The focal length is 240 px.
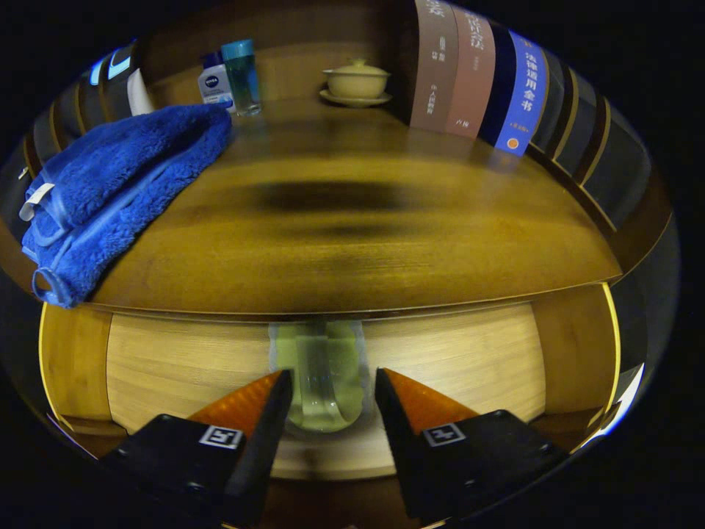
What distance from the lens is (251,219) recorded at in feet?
0.355

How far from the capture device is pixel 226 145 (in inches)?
6.06

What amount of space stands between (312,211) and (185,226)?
7.0 centimetres

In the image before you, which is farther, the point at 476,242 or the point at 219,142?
the point at 219,142

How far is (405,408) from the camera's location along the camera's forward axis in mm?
83

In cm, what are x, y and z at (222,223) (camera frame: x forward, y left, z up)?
(10.6, 6.4, 2.4)

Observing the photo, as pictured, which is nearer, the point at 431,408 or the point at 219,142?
the point at 431,408

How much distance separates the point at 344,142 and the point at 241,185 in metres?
0.084

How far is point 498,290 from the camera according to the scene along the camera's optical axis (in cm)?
9.2

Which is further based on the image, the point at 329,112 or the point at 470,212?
the point at 329,112

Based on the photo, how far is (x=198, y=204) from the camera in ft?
0.375

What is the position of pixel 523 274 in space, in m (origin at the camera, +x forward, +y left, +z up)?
(0.098, -0.086, -0.004)

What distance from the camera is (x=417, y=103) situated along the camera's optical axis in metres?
0.164

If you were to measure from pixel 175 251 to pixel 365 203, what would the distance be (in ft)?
0.326

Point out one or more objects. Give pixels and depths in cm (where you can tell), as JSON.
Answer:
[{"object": "translucent pale green handle", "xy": [323, 374]}, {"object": "saucer", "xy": [357, 101], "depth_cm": 20.9}, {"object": "folded blue towel", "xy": [116, 191]}, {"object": "brown wooden countertop", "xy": [358, 242], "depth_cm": 10.2}]

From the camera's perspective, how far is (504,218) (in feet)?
0.394

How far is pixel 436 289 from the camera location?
0.091m

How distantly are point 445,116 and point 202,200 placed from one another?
21.9 cm
